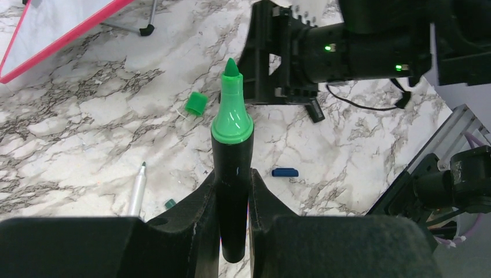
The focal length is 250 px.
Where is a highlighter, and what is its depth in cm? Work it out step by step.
Location: (231, 145)
Edge pixels: (213, 161), (251, 161)
Span in pixels = 251 - 213 = 38 px
True span ≈ 1.5 cm
Distance = focal length · true span / span in pixels = 250 · 1.5 / 38 = 9.9 cm
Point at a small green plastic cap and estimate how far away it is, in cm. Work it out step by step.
Location: (195, 103)
Edge pixels: (192, 114), (200, 92)
Span in pixels = √((200 - 192)² + (114 - 92)²) = 23 px
True span ≈ 3.5 cm
Distance = focal length · true span / span in pixels = 250 · 3.5 / 23 = 38.0 cm
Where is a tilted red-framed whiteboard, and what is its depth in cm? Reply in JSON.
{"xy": [52, 29], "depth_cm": 23.5}
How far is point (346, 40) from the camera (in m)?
0.23
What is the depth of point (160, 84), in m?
0.38
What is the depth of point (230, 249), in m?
0.13
